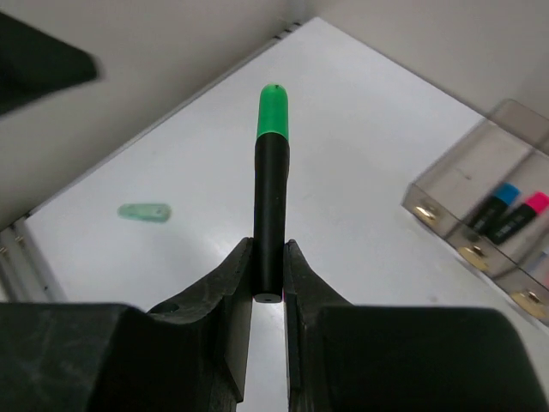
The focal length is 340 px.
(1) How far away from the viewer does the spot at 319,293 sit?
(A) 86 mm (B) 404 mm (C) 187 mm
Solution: (A)
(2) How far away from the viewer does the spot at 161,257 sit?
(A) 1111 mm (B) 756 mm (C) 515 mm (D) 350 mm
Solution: (C)
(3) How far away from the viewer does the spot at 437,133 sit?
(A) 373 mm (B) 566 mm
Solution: (B)
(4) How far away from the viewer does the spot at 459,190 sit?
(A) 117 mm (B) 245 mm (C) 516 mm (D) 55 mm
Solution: (C)
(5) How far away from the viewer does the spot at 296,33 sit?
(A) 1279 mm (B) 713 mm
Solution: (B)
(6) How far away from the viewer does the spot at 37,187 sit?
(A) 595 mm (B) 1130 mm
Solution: (A)
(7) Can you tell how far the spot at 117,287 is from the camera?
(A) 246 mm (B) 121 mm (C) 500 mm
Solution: (C)
